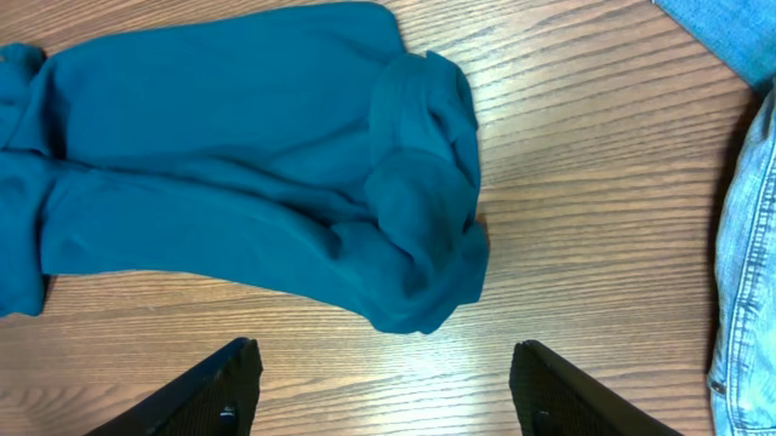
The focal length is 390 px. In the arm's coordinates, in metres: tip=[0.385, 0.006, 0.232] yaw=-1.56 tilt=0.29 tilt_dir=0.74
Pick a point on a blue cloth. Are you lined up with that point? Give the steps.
Blue cloth: pixel (731, 24)
Spot straight below the gripper: (439, 207)
Offset right in the image ≈ 0.184 m
Offset up in the image ≈ 0.125 m
Image right, in the arm's axes = (cos(yaw), sin(yaw)) = (cos(-1.56), sin(-1.56)) = (0.011, -1.000)
Image up, in the arm's axes = (-sin(yaw), cos(yaw)) = (1.000, 0.011)
Move = offset right × image right + offset up × image up = 0.184 × (0.011, -1.000) + 0.125 × (1.000, 0.011) = (0.127, -0.183) m
New position = tip + move = (0.385, 0.006) + (0.127, -0.183) = (0.512, -0.177) m
Length of the move = √(0.127² + (-0.183)²) = 0.223 m
Lined up (within 0.02 m)? 0.223 ≥ 0.02, so no
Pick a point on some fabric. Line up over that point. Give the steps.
Fabric: pixel (240, 149)
Spot straight below the gripper: (439, 207)
Offset right in the image ≈ -0.182 m
Offset up in the image ≈ 0.037 m
Image right, in the arm's axes = (cos(yaw), sin(yaw)) = (cos(-1.56), sin(-1.56)) = (0.011, -1.000)
Image up, in the arm's axes = (-sin(yaw), cos(yaw)) = (1.000, 0.011)
Move = offset right × image right + offset up × image up = -0.182 × (0.011, -1.000) + 0.037 × (1.000, 0.011) = (0.035, 0.182) m
New position = tip + move = (0.385, 0.006) + (0.035, 0.182) = (0.420, 0.188) m
Length of the move = √(0.035² + 0.182²) = 0.185 m
Already lined up (within 0.02 m)? 0.185 ≥ 0.02, so no
